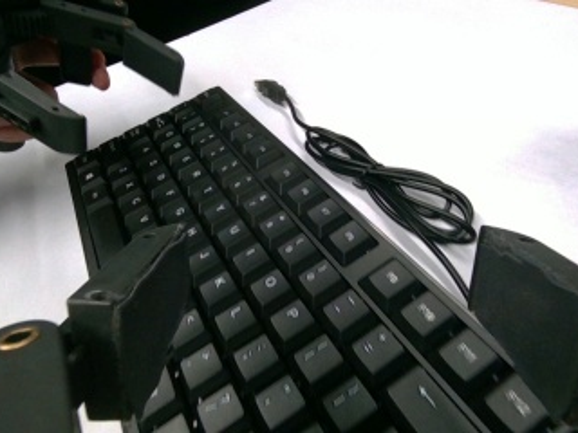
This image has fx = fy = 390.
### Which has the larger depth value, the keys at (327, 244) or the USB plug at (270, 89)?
The USB plug.

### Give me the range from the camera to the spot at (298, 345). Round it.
Roughly 0.15 m.

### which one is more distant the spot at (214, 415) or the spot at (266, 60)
The spot at (266, 60).

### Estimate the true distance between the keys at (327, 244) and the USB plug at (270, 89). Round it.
Roughly 0.18 m.

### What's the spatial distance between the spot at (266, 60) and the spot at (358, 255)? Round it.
Roughly 0.26 m.

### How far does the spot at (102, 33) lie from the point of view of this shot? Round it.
Roughly 0.23 m.

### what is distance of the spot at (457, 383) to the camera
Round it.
Roughly 0.12 m.

